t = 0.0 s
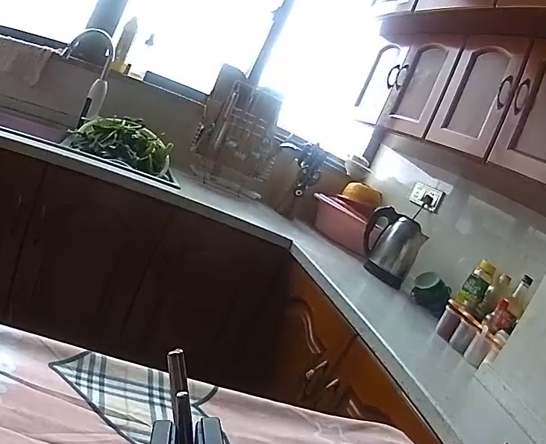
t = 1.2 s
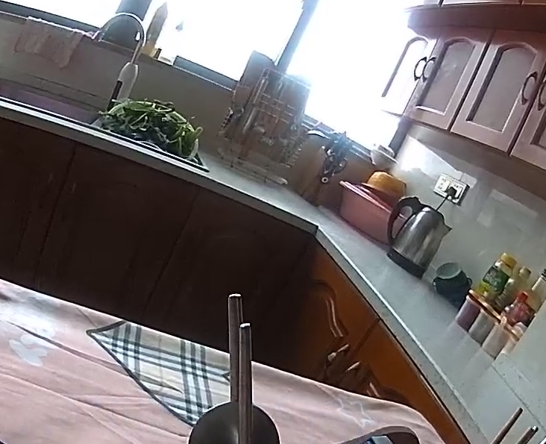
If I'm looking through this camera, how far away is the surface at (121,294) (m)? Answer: ~1.31 m
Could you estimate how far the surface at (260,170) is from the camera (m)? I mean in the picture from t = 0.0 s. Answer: ~1.68 m
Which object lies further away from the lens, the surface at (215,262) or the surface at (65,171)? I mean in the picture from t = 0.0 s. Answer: the surface at (215,262)
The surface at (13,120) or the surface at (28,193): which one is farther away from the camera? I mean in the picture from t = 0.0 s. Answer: the surface at (13,120)
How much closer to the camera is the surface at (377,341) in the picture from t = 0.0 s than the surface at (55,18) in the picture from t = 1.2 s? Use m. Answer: 0.75 m
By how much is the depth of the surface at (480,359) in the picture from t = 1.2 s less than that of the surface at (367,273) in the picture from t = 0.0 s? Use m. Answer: 0.52 m
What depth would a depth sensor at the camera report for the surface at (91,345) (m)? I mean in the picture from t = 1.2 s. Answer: ~0.42 m
